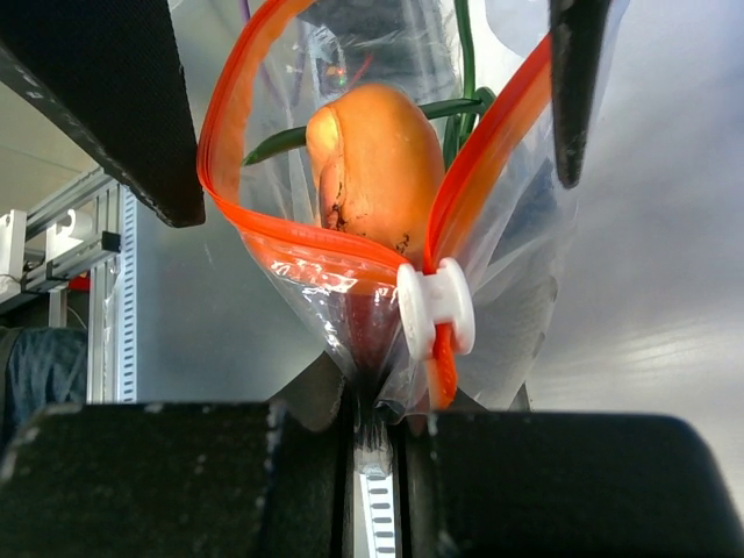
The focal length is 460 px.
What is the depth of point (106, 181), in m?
0.701
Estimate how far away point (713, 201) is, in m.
0.292
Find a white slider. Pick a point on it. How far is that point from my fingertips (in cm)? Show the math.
Where the fingertips would meet: pixel (373, 333), depth ≈ 14.9 cm
White slider: pixel (436, 308), depth ≈ 8.2 cm
Forward = object depth - fingertip depth = 8.2 - 14.9 = -6.7 cm
Right of the fingertips ≈ 1.2 cm
Down from the fingertips ≈ -1.2 cm
Distance = √(forward² + right² + down²) = √((-6.7)² + 1.2² + (-1.2)²) = 6.9 cm
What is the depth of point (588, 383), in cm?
31.2
